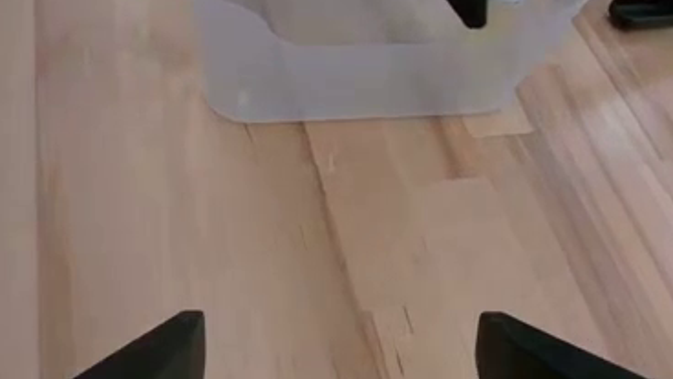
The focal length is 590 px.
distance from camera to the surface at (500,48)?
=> 0.313 m
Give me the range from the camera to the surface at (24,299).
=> 0.241 m
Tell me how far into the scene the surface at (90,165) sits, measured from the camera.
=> 0.287 m
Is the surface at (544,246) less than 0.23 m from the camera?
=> no
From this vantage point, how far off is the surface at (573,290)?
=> 0.297 m
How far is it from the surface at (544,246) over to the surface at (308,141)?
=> 0.133 m
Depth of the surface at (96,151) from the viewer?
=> 0.292 m
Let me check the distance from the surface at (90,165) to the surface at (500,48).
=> 0.214 m
